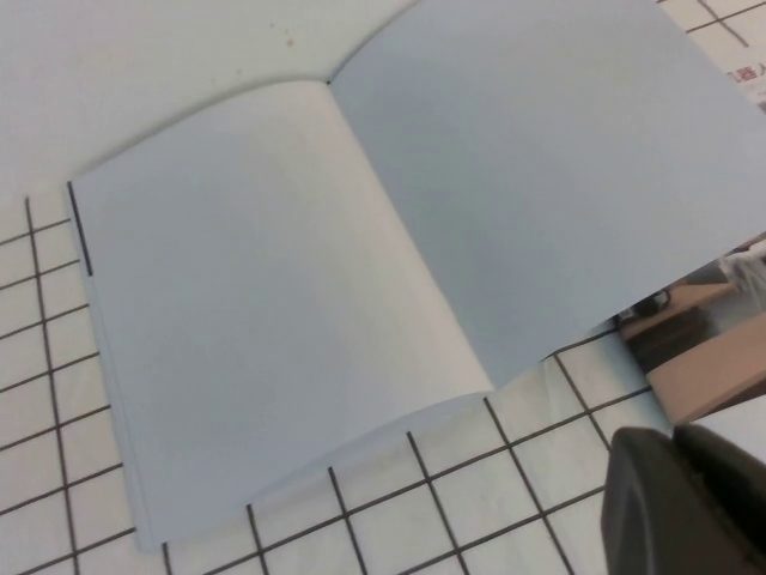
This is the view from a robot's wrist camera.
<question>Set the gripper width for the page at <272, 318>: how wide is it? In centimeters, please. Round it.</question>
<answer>21cm.</answer>
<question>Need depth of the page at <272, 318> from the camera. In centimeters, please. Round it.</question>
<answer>45cm.</answer>
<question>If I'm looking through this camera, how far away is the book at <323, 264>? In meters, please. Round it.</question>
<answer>0.46m.</answer>
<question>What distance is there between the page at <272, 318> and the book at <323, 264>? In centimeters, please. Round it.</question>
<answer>5cm.</answer>
